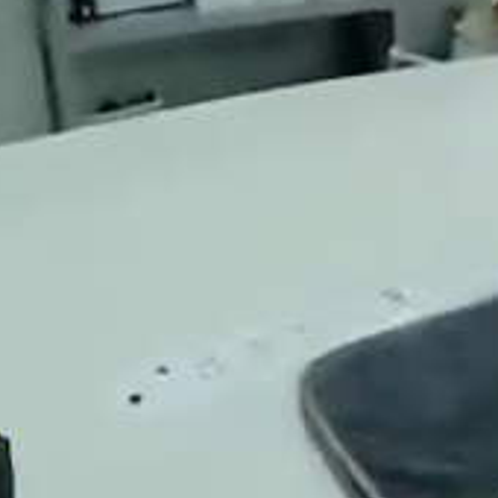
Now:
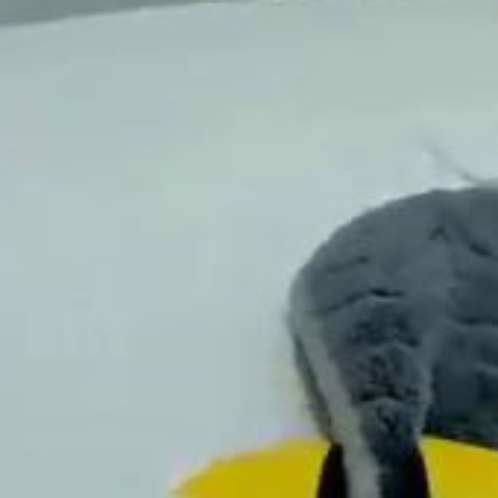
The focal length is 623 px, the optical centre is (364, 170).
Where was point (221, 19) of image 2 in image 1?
out of view
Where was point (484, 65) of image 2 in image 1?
[152, 262]
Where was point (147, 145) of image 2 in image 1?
out of view
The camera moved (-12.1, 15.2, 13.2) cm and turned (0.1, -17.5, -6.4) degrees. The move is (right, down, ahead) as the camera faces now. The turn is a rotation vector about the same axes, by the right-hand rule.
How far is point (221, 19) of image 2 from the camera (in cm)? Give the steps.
Same point in image 1: out of view, so can't triangulate
Depth ≈ 66.8 cm
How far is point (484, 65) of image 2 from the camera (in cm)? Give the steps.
Same point in image 1: (152, 262)
Lens distortion: too large to triangulate
Depth ≈ 45.3 cm
